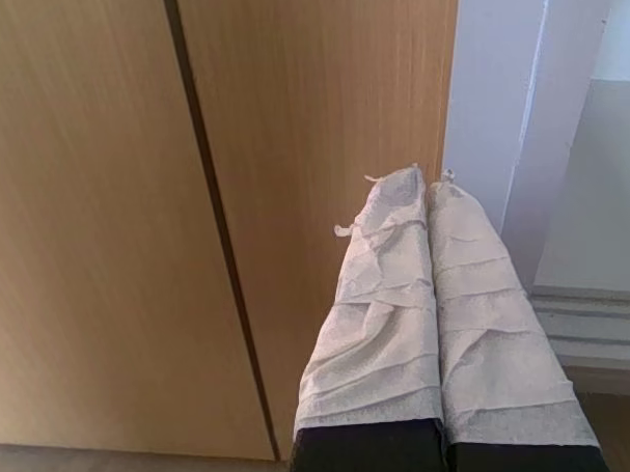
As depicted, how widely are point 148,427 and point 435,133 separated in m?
0.51

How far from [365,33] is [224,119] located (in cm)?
10.9

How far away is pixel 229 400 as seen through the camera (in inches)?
27.34

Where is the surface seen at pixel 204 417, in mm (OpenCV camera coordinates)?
(-116, 193, 727)

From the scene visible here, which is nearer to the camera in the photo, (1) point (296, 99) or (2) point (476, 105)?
(1) point (296, 99)

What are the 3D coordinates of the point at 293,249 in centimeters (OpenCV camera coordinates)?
(-1.6, 1.0, 51.1)

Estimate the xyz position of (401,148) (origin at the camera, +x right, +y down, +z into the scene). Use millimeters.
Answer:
(55, -56, 427)

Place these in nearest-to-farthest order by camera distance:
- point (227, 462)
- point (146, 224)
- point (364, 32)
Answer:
point (364, 32), point (146, 224), point (227, 462)

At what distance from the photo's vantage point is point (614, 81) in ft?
3.74

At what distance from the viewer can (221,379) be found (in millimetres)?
664

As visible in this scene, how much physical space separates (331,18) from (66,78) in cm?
16.9

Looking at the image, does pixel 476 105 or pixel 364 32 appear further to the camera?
pixel 476 105

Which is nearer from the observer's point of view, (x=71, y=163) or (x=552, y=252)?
(x=71, y=163)

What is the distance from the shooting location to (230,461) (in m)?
0.82

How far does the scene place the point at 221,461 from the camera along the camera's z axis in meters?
0.82

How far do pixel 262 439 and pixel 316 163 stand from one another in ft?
1.37

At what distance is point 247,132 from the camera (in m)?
0.43

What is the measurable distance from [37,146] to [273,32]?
0.19 metres

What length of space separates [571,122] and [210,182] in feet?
0.98

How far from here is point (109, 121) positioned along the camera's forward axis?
1.433 feet

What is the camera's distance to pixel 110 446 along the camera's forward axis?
809 mm

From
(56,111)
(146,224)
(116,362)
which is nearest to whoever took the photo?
(56,111)

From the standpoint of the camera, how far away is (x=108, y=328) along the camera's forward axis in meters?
0.62
